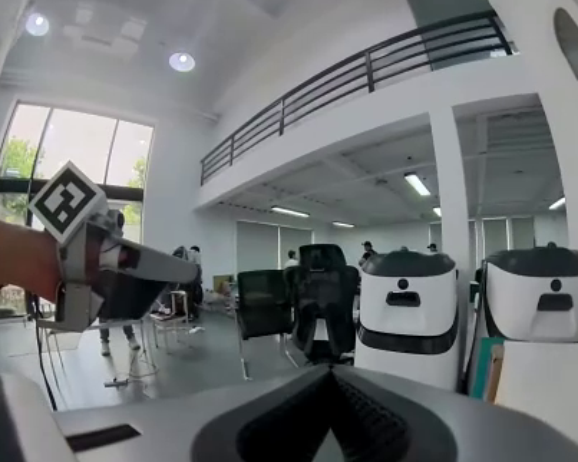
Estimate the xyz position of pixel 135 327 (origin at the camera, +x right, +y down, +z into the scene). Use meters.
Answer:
(-2.368, 1.346, 2.815)

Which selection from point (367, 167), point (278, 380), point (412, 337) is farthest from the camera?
point (367, 167)

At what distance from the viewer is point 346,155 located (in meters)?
3.268

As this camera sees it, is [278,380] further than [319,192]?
No

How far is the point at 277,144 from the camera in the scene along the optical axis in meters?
3.206

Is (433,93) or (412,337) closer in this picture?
(412,337)

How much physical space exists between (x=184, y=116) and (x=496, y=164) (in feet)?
22.623

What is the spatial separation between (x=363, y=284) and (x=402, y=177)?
10.587 ft

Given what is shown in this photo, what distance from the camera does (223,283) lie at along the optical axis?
549.6 cm

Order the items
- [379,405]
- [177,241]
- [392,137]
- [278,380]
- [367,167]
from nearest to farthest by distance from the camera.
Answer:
[379,405]
[278,380]
[392,137]
[367,167]
[177,241]

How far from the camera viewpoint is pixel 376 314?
3.213 feet

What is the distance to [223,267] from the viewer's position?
18.884 ft

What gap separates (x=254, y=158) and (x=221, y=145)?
68.22 inches

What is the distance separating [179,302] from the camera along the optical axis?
256.8 centimetres

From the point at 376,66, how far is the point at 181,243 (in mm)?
5232

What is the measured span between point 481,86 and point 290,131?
7.720ft

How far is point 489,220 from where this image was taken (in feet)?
13.318

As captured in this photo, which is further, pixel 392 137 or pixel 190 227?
pixel 190 227

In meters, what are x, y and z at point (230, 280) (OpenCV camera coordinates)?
(-1.586, 1.280, 5.678)

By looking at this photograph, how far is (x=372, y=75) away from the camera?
2.315 meters

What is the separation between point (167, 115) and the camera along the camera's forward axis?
5.030 meters

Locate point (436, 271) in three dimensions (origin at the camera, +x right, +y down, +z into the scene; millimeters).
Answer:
(698, 182, 860)

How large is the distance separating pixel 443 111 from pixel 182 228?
5.518 m
